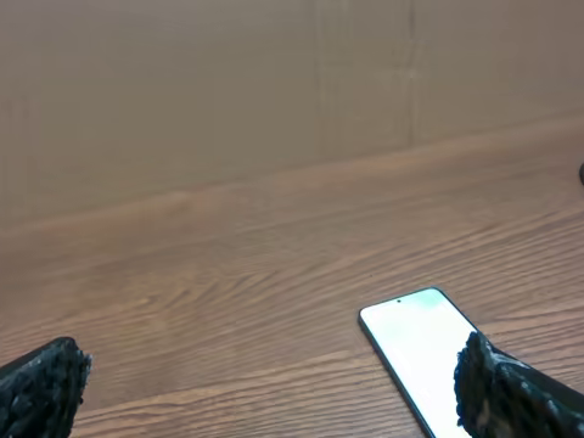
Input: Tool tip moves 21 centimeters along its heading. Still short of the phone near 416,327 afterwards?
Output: no
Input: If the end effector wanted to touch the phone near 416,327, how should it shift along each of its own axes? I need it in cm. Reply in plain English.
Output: In the end effector's own frame, reaching the phone near 416,327 takes a move of 10.9 centimeters right, 13.6 centimeters down and 16.6 centimeters forward.
